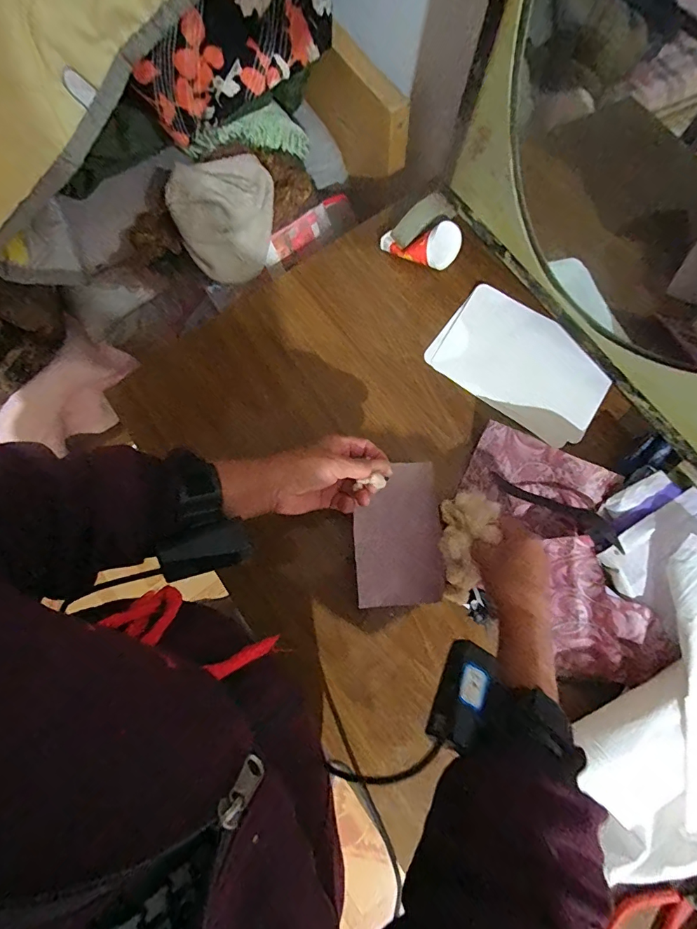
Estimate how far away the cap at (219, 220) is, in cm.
55.4
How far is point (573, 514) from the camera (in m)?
0.45
